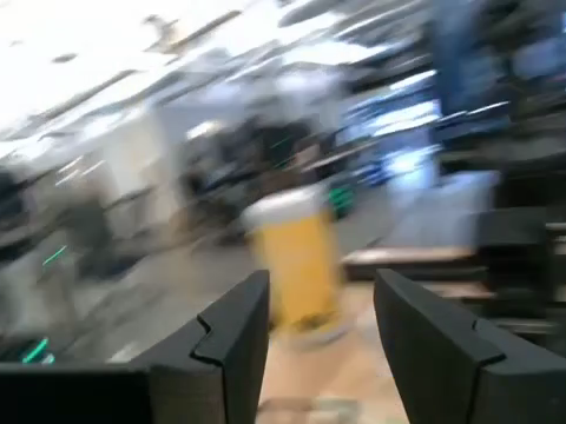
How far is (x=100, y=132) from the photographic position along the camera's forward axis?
429.1 centimetres

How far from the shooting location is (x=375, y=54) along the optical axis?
456.5cm

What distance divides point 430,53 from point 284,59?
3.762 m

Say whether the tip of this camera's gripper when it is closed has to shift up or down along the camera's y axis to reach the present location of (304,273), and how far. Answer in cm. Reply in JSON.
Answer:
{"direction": "down", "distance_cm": 6.5}

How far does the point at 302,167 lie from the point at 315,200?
4190mm

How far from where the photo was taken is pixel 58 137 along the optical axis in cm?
395.7

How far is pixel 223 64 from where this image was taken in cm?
445.9

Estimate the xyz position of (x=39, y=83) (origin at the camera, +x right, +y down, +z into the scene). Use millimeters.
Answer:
(-2430, -1288, 3797)

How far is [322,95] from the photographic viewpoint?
4621 millimetres

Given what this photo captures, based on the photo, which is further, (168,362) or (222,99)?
(222,99)

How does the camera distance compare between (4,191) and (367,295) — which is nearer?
(367,295)

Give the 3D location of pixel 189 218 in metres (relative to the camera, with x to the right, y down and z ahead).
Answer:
(-1.142, 0.079, 4.664)

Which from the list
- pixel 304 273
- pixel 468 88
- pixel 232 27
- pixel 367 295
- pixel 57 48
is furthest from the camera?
pixel 232 27

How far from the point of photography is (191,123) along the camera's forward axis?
4538mm

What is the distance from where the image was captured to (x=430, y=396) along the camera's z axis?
7.3cm

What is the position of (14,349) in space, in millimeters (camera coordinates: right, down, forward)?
(-1439, 737, 2026)

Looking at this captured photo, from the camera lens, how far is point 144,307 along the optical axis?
358.8cm

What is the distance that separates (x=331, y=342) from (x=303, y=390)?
0.352ft

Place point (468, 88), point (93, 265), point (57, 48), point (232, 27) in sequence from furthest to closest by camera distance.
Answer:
point (232, 27)
point (57, 48)
point (93, 265)
point (468, 88)

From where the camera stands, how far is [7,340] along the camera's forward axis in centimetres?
207.4

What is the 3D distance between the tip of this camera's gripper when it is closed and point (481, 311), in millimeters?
243

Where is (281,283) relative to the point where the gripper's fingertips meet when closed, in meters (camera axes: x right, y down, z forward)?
(-0.013, 0.080, 0.428)

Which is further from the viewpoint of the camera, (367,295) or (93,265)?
(93,265)

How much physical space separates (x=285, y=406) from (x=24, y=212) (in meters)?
2.976

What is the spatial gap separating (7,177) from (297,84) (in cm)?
313.9

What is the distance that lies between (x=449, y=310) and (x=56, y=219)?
3357 millimetres

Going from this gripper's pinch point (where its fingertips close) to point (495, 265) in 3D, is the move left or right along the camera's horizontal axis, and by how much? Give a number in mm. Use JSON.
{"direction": "right", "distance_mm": 148}
